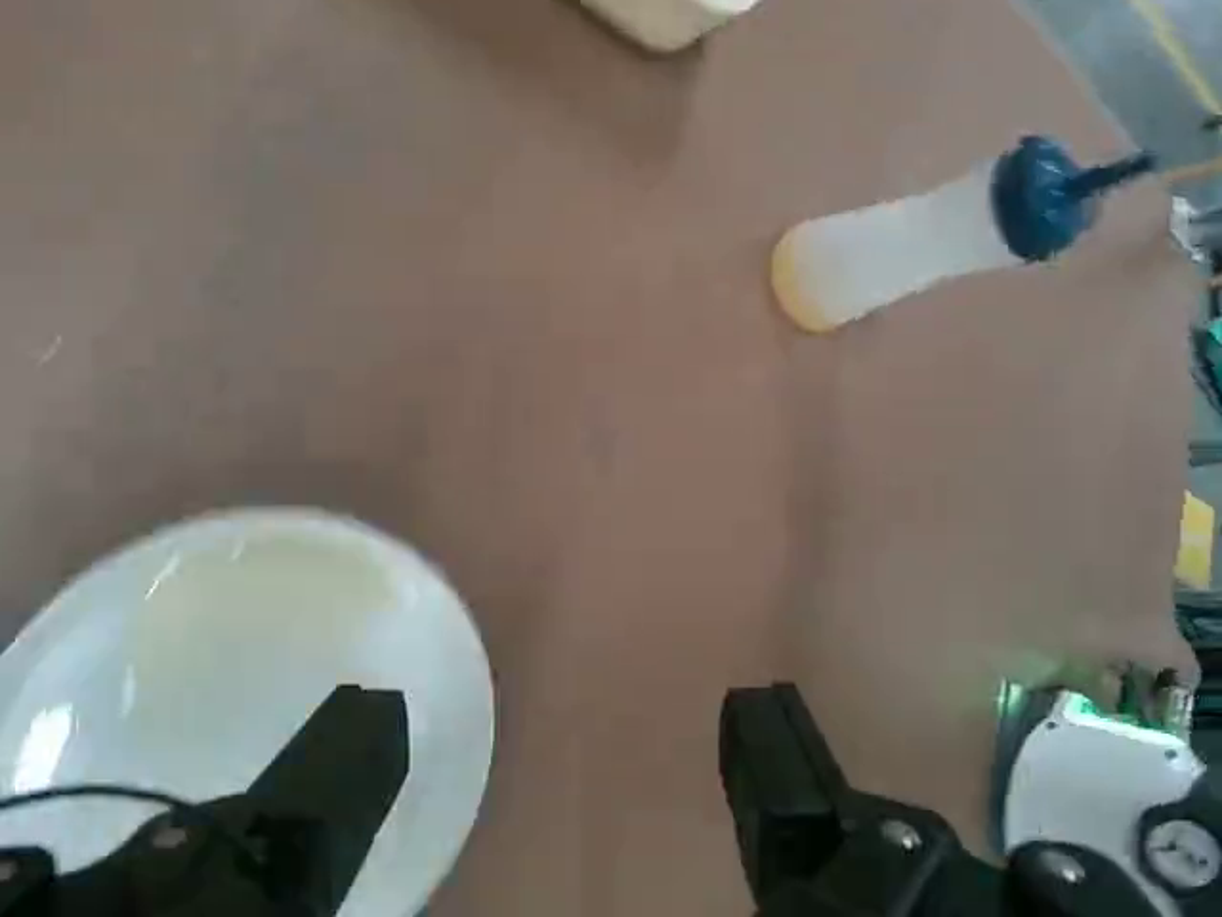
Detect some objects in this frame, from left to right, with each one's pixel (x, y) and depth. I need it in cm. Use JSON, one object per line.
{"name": "white plate", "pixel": [188, 656], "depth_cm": 27.5}
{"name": "white container", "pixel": [827, 272], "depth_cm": 45.2}

